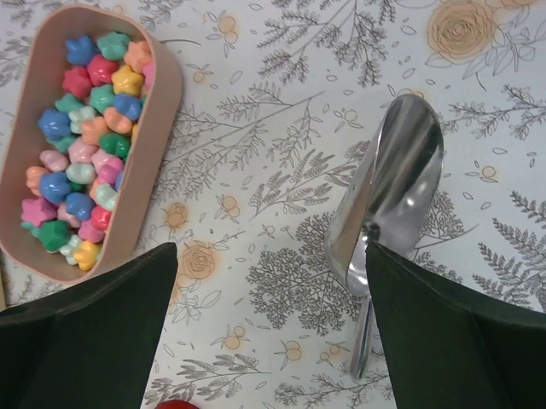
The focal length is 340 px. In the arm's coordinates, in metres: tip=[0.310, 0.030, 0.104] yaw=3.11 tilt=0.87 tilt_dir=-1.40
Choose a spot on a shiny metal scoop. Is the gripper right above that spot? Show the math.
Shiny metal scoop: at (386, 202)
Spot straight below the gripper: (302, 232)
Gap right in the image ≈ 0.052 m
Gap up in the image ≈ 0.022 m
Image right, in the arm's axes = (cos(yaw), sin(yaw)) = (cos(3.11), sin(3.11)) = (-1.000, 0.032)
Image up, in the arm's axes = (-sin(yaw), cos(yaw)) = (-0.032, -1.000)
Move = gap right × image right + gap up × image up = 0.052 × (-1.000, 0.032) + 0.022 × (-0.032, -1.000) = (-0.053, -0.020) m
Goal = tip + move = (0.310, 0.030) + (-0.053, -0.020) = (0.257, 0.010) m
Length of the move = √((-0.053)² + (-0.020)²) = 0.057 m
Lined up (within 0.02 m)? 0.057 ≥ 0.02, so no
